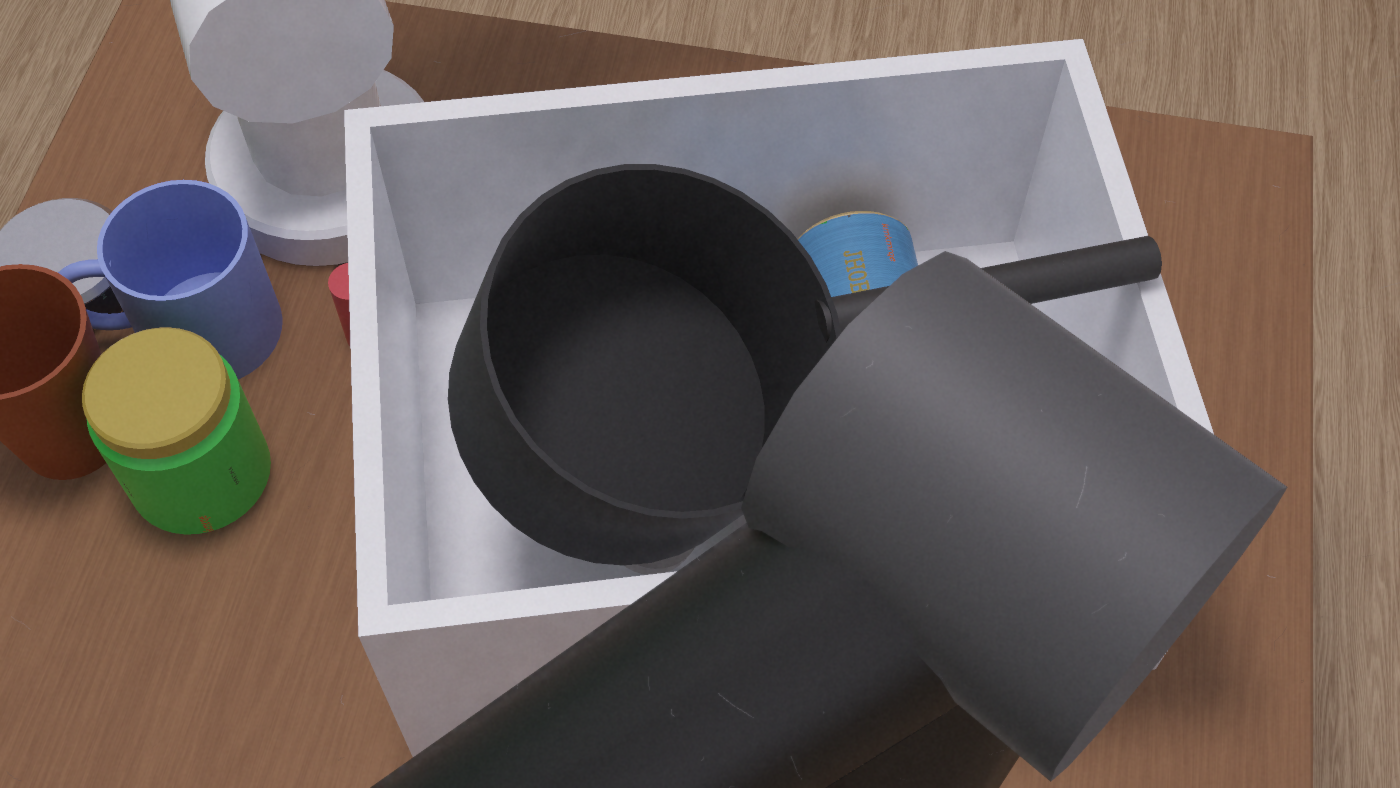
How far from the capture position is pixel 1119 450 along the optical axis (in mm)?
307

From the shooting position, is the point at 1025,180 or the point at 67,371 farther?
the point at 1025,180

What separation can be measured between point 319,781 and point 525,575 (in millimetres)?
154

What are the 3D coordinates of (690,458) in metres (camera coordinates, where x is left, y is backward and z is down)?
(0.005, -0.824, 0.032)

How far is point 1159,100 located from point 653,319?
1.21 meters

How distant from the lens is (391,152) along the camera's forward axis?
88.8 centimetres

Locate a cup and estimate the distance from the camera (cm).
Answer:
(30, 355), 94.5 cm

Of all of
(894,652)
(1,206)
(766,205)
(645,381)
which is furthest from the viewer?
(1,206)

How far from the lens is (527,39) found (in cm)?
112.7

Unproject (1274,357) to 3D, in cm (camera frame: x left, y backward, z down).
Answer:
(-34.7, -99.9, -2.2)

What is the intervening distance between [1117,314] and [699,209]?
229 mm

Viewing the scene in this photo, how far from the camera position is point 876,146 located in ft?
3.08

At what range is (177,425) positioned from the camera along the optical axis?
85.5cm

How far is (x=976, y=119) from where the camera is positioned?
3.049 feet

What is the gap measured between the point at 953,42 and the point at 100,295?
1.20 m

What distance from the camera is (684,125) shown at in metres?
0.90

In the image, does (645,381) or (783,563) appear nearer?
(783,563)

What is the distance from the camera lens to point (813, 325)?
788mm

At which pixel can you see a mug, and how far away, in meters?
(183, 258), 1.003 meters
